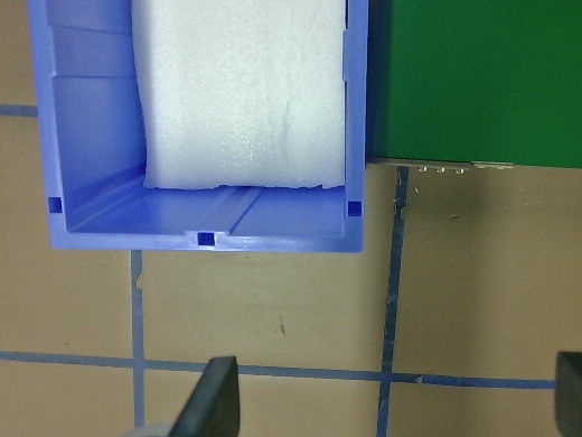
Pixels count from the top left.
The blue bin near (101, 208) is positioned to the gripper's left.
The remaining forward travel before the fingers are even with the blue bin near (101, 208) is 21.2 centimetres.
